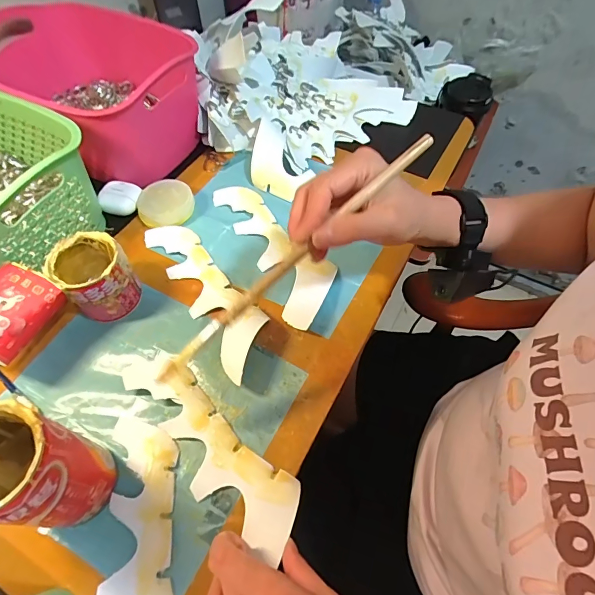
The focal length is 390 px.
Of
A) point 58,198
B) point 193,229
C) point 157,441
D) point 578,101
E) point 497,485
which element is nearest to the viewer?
point 497,485

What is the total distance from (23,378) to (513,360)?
42.8cm

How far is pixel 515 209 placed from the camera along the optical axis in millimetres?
355

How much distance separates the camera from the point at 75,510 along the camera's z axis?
286 mm

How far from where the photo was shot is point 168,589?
297 millimetres

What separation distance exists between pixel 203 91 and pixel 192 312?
0.32m

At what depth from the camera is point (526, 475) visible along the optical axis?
0.23 meters

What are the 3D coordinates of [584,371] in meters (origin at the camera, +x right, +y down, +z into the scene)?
(0.164, 0.042, 0.225)

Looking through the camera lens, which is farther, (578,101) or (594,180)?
(594,180)

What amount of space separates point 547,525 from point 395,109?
574 millimetres

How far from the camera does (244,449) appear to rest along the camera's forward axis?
1.134ft

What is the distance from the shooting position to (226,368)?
15.10 inches

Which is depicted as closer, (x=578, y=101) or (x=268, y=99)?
(x=268, y=99)

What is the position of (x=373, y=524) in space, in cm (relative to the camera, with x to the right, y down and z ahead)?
(10.1, 30.1, 52.2)

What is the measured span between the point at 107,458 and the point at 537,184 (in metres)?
1.23

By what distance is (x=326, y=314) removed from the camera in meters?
0.42

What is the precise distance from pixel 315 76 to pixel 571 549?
675 millimetres

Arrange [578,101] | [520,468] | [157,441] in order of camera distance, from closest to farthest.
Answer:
[520,468], [157,441], [578,101]

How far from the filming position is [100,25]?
0.53m

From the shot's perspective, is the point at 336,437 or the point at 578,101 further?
the point at 578,101

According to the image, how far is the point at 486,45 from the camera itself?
0.85 m

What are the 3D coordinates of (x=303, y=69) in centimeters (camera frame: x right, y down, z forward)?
(1.0, -37.3, 64.3)

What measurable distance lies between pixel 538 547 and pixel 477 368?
400mm
